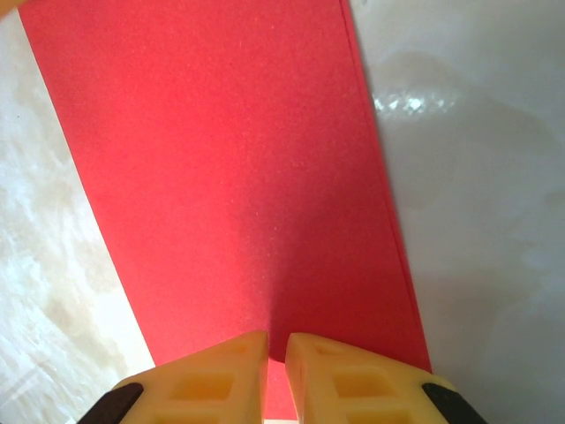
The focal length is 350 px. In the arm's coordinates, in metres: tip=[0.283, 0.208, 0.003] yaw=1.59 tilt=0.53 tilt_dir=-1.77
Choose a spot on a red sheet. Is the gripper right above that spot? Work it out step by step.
Red sheet: pixel (216, 118)
Going straight down, the gripper lands at: (285, 347)
Offset right in the picture ≈ -0.015 m
Offset up in the picture ≈ 0.058 m
Picture right, in the arm's axes = (cos(yaw), sin(yaw)) = (cos(1.59), sin(1.59)) = (-0.019, 1.000)
Picture up, in the arm's axes = (-sin(yaw), cos(yaw)) = (-1.000, -0.019)
Move = offset right × picture right + offset up × picture up = -0.015 × (-0.019, 1.000) + 0.058 × (-1.000, -0.019) = (-0.058, -0.016) m
Target = tip + move = (0.283, 0.208) + (-0.058, -0.016) = (0.225, 0.192) m
Distance to move = √((-0.058)² + (-0.016)²) = 0.060 m
Lined up (within 0.02 m)? 0.060 ≥ 0.02, so no
